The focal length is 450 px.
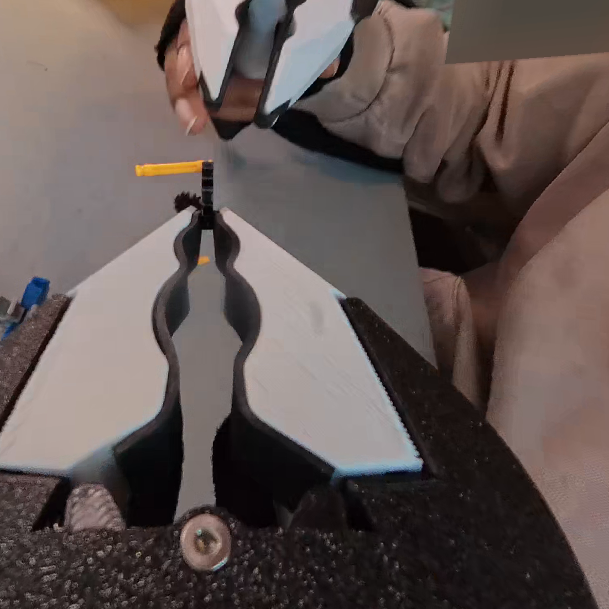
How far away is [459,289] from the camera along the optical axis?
381mm

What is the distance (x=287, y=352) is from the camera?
0.09 m

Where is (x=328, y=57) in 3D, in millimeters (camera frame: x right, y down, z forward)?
(8, -95, 167)

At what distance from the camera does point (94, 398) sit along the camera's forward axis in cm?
7.0

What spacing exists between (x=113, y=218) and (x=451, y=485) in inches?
8.58

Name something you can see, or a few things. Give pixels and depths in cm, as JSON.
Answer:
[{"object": "grey table", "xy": [27, 73], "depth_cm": 24.6}, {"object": "short yellow rod", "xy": [171, 169], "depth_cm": 14.5}, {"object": "small black connector", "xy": [207, 188], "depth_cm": 13.7}]

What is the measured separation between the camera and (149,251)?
0.344 feet

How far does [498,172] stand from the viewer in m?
0.41

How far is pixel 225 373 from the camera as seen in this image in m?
0.23

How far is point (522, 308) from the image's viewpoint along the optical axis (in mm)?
305

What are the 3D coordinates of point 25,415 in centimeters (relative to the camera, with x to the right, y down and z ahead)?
(-4.5, 1.8, 6.5)

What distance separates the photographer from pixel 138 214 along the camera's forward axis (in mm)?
243
